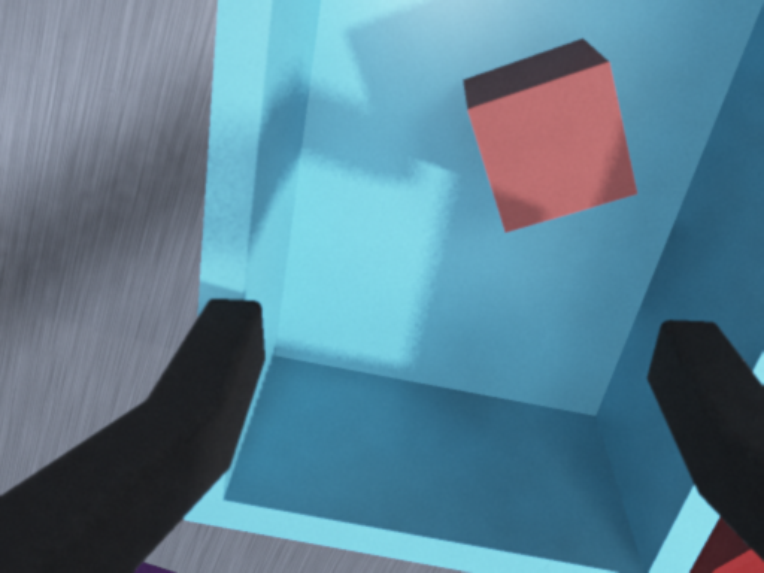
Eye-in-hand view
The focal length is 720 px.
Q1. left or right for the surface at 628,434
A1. right

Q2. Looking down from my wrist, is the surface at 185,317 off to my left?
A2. Yes.

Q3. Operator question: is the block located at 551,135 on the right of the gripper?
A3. Yes.

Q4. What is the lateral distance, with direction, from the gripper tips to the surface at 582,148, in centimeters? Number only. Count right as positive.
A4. +2.4

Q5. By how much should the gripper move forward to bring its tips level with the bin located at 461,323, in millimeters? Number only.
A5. 54

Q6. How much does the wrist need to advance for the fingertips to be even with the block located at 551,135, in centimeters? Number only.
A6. 2.9

